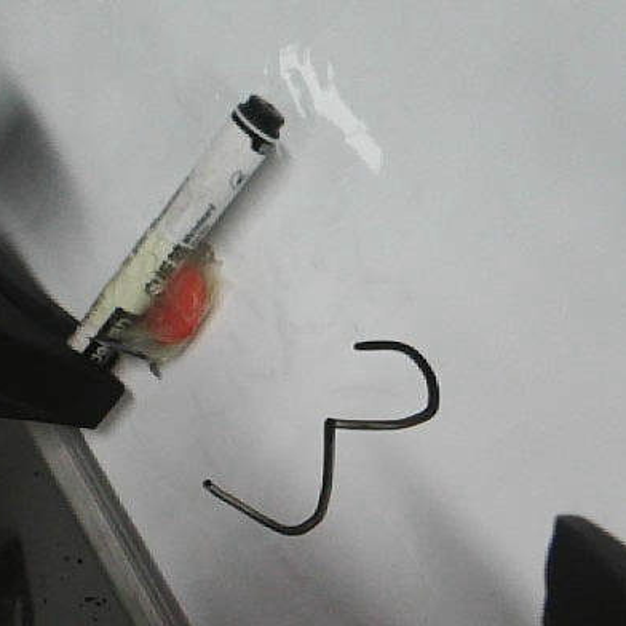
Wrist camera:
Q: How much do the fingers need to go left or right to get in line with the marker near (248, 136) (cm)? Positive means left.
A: 1.3
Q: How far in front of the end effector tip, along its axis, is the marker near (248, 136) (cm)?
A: 15.1
